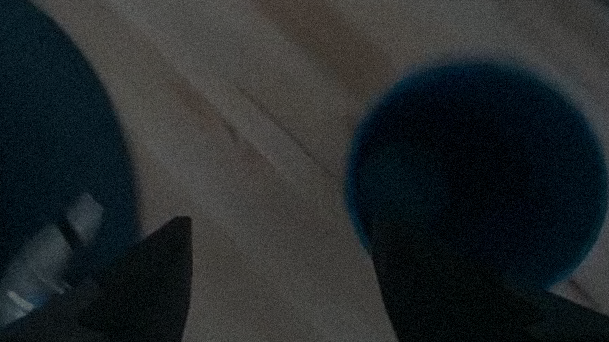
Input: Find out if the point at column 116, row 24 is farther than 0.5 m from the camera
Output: no
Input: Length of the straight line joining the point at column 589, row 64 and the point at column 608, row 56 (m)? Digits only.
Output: 0.010
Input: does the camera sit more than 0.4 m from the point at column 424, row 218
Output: no
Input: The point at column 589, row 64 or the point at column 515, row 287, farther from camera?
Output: point at column 589, row 64
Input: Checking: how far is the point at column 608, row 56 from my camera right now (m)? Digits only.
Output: 0.249
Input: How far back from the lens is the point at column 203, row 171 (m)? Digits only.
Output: 0.246
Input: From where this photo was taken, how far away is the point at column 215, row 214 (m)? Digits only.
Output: 0.245
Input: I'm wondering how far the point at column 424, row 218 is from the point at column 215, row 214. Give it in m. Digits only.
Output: 0.110
